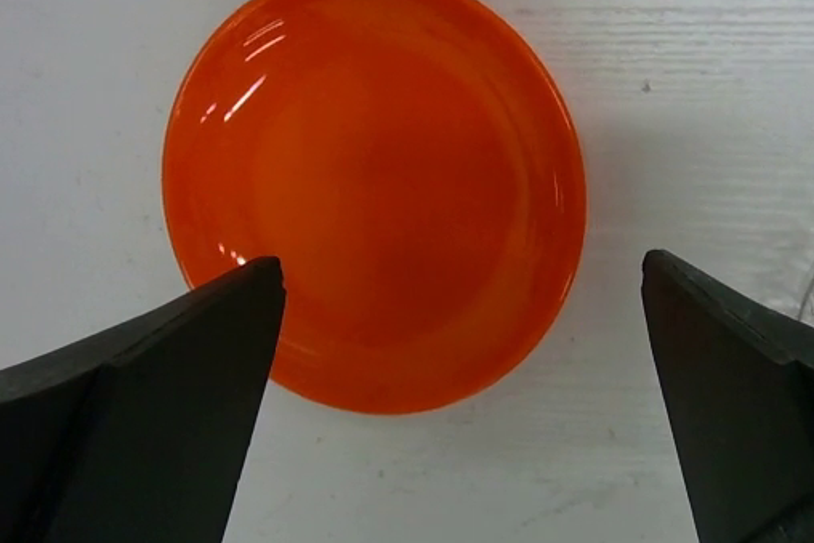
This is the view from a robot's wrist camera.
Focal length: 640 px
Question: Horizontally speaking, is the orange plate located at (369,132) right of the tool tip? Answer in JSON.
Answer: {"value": false}

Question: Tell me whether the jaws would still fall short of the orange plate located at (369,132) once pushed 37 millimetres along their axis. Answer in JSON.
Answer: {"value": true}

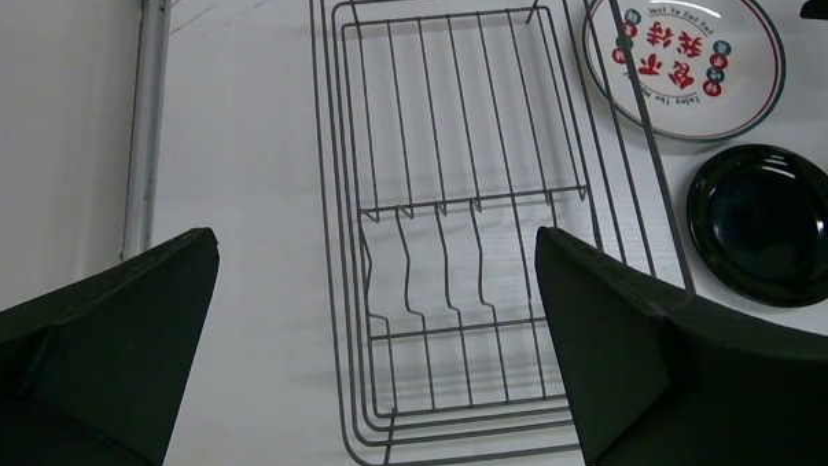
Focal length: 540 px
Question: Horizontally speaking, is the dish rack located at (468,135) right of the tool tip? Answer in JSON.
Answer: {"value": true}

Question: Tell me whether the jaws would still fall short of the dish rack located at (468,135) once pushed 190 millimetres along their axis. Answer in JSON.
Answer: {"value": true}

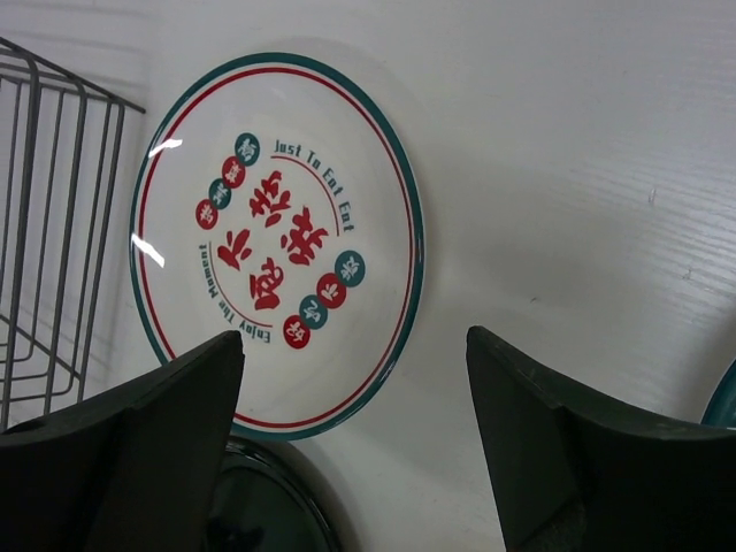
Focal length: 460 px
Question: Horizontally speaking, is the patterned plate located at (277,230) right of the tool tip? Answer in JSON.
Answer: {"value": false}

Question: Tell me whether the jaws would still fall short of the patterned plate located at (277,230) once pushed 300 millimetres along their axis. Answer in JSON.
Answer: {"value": false}

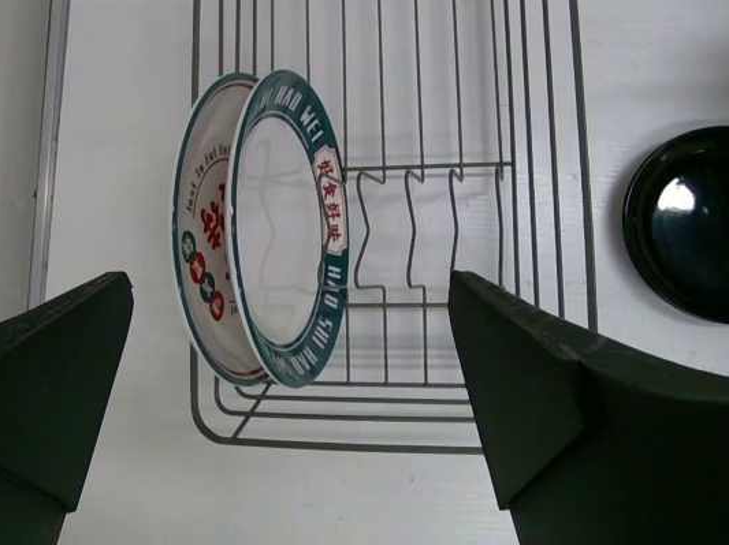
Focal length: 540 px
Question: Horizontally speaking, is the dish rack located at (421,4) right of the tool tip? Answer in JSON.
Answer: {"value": true}

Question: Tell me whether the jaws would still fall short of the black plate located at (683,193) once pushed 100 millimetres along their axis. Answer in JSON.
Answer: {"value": true}

